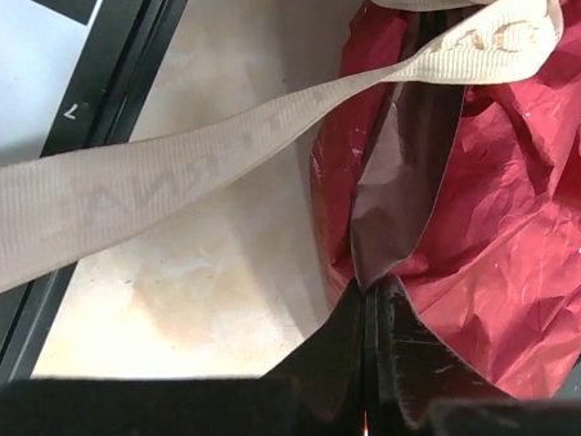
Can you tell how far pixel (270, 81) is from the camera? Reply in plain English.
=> The z-distance from the camera to pixel (270, 81) is 7in.
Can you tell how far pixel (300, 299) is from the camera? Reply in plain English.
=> The z-distance from the camera to pixel (300, 299) is 8in.
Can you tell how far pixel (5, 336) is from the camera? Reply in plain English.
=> The z-distance from the camera to pixel (5, 336) is 6in.
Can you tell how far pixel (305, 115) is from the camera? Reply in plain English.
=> The z-distance from the camera to pixel (305, 115) is 5in.
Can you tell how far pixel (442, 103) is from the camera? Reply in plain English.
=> The z-distance from the camera to pixel (442, 103) is 5in.
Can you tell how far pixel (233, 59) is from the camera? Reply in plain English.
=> The z-distance from the camera to pixel (233, 59) is 6in.
